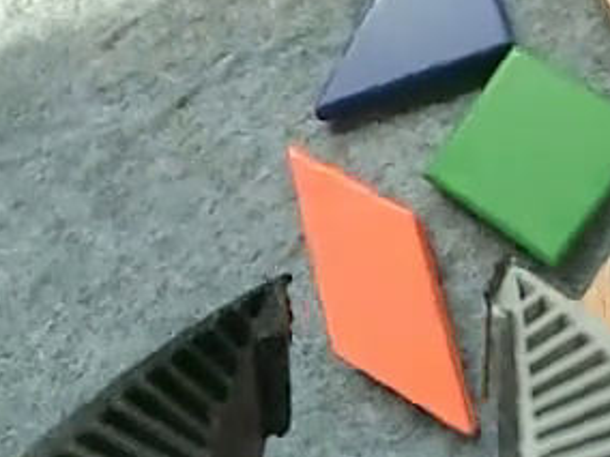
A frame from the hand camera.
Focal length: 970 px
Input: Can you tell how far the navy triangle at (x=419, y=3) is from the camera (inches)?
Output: Maybe 8.4 inches.
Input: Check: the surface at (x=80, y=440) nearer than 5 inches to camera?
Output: yes
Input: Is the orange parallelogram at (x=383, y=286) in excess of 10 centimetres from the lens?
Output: yes
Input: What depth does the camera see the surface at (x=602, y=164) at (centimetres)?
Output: 19.8 centimetres.
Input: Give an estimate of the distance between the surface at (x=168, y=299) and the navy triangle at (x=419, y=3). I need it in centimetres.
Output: Just about 9.2 centimetres.
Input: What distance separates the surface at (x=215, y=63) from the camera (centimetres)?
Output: Estimated at 23.8 centimetres.
